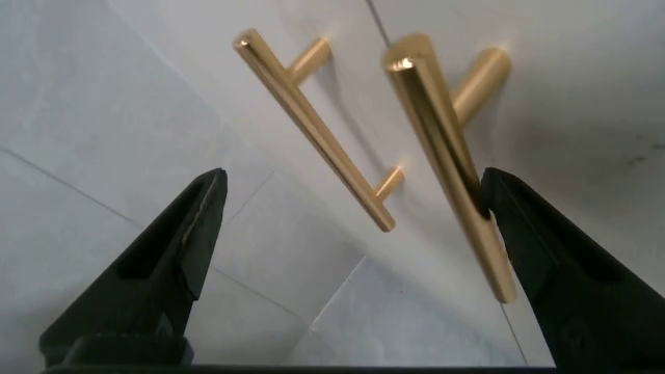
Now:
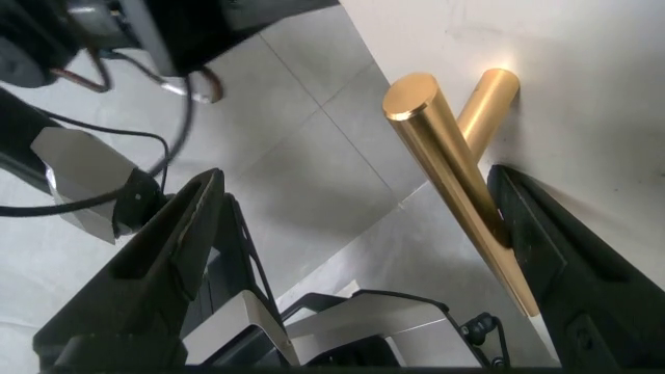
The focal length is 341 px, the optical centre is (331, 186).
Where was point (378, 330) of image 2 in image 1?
out of view
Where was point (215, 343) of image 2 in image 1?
out of view
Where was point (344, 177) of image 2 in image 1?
[210, 343]
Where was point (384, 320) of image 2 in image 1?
out of view
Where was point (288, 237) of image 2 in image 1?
out of view
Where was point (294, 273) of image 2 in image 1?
out of view
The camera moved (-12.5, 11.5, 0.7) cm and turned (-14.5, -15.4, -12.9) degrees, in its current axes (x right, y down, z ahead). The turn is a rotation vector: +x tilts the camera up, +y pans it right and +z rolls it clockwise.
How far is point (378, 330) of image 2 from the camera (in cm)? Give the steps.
In image 1: out of view, so can't triangulate
Depth by eye ≈ 53.9 cm
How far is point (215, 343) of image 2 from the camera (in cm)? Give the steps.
In image 1: out of view, so can't triangulate
Depth by eye ≈ 36.8 cm
